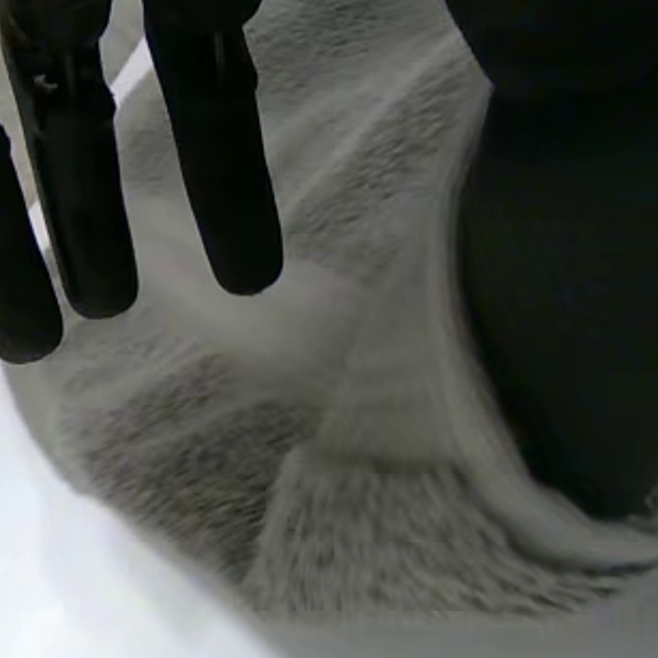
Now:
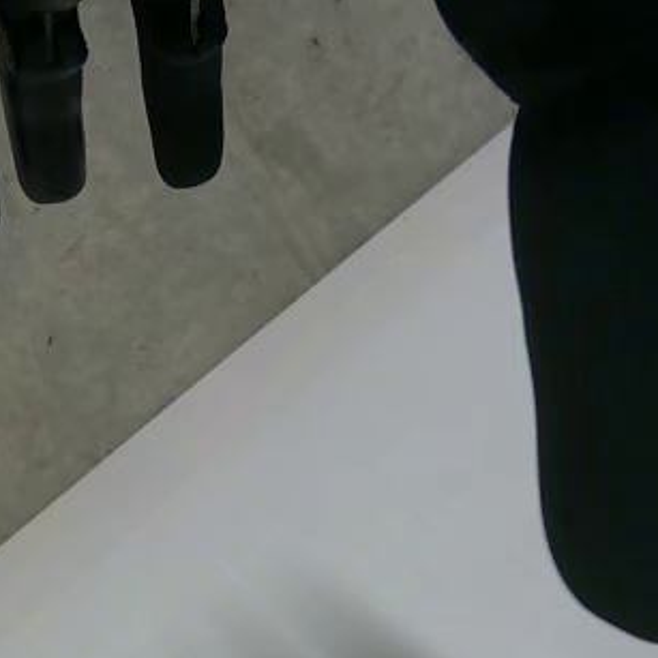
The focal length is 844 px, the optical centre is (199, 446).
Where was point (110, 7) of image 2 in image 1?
out of view
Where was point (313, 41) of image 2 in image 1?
out of view
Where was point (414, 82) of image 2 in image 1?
out of view
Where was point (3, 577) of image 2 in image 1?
out of view
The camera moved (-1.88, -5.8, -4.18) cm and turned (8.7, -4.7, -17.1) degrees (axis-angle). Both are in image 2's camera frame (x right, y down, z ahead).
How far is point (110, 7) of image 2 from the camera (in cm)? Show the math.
Same point in image 1: out of view, so can't triangulate
Depth by eye ≈ 60.9 cm
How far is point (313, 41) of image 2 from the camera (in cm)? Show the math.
Same point in image 1: out of view, so can't triangulate
Depth by eye ≈ 65.6 cm
